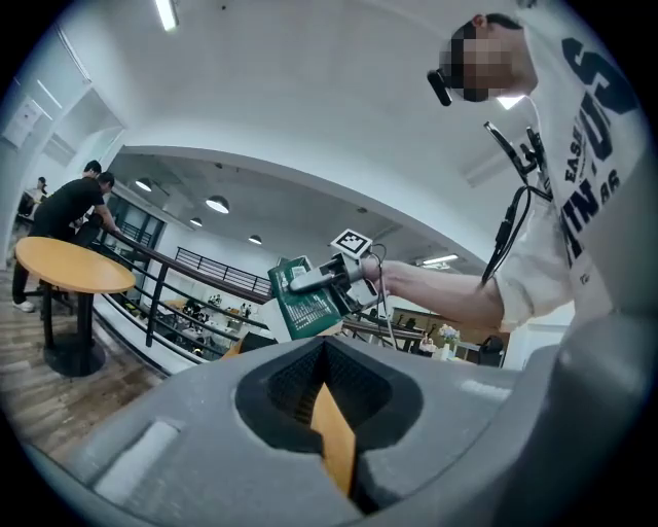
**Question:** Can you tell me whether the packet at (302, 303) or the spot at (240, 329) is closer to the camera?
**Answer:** packet at (302, 303)

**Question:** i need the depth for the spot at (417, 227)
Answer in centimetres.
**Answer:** 161

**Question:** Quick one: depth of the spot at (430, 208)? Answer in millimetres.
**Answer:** 1595

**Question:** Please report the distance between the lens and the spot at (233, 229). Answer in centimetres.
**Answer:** 646

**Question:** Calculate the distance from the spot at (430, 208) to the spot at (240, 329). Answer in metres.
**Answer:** 9.59

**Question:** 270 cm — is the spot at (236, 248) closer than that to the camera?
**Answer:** no

